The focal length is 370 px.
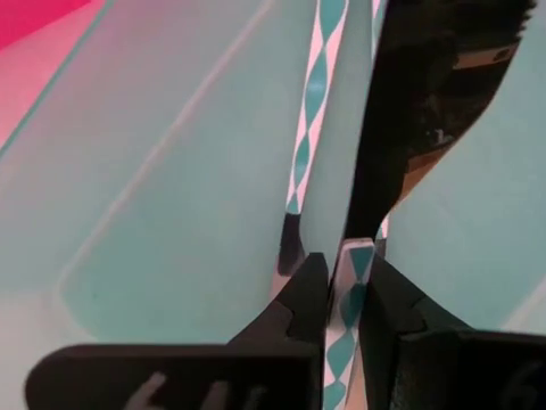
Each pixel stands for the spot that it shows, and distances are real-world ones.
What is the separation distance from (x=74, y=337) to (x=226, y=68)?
14.6cm

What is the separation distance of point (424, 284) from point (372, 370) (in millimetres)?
95

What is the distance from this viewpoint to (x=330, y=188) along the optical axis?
0.16 metres

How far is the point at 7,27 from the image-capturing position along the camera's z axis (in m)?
0.17

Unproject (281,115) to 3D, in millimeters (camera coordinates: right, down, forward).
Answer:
(4, -40, 164)

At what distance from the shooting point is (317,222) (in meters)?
0.16

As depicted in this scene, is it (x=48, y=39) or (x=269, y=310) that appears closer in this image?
(x=269, y=310)

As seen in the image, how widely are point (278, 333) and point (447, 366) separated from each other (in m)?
0.03

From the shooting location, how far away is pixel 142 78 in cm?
17.3

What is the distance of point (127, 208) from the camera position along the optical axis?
176 millimetres

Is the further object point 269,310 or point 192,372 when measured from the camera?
point 269,310

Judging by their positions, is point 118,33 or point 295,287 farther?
point 118,33

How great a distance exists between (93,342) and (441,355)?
0.17m

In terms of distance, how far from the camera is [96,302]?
0.18 metres

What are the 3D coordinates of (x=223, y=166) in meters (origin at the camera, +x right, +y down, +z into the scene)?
(-0.022, -0.017, 0.169)

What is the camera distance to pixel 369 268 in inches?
3.23

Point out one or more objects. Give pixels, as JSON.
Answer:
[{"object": "teal-and-white patterned handle", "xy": [350, 293]}]

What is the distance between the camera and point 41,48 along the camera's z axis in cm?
17.8
